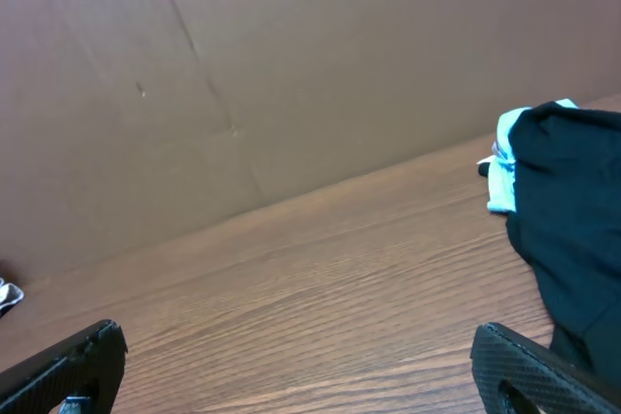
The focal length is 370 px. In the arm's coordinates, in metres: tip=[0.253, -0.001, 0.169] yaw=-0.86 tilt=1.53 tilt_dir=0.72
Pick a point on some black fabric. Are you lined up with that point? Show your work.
Black fabric: at (589, 222)
Going straight down, the gripper lands: below the image
Offset right in the image ≈ 0.205 m
Offset up in the image ≈ 0.204 m
Image right, in the arm's axes = (cos(yaw), sin(yaw)) = (cos(-0.86), sin(-0.86)) = (0.652, -0.758)
Image up, in the arm's axes = (-sin(yaw), cos(yaw)) = (0.758, 0.652)
Move = offset right · image right + offset up · image up = 0.205 · (0.652, -0.758) + 0.204 · (0.758, 0.652) = (0.288, -0.022) m
Target = tip + move = (0.253, -0.001) + (0.288, -0.022) = (0.541, -0.023) m
Length of the move = √(0.288² + (-0.022)²) = 0.289 m
Lined up (within 0.02 m)? 0.289 ≥ 0.02, so no
